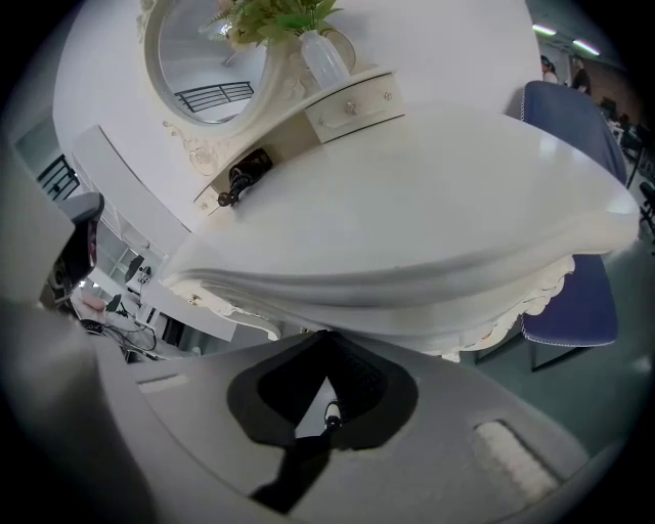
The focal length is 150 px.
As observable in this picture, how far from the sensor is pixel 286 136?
13.11 inches

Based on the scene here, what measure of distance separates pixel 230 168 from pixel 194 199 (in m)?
0.219

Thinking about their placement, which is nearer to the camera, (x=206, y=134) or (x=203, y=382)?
(x=203, y=382)

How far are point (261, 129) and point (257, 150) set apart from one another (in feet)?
0.246

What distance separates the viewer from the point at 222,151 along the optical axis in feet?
1.358

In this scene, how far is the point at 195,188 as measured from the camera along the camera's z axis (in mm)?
552

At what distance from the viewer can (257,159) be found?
35.8 centimetres

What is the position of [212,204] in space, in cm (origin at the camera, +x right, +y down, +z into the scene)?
(-41.1, -19.4, 46.3)

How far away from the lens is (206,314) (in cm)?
96.2

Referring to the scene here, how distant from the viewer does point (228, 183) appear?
1.512 feet

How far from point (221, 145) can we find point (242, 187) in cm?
32.3

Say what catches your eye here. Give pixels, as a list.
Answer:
- carved apron [430, 328]

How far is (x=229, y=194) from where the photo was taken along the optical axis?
0.259 metres

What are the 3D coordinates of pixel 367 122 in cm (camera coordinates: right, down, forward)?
(7.2, -24.1, 21.7)

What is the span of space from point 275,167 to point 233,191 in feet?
0.497

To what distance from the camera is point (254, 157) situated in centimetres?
35.2
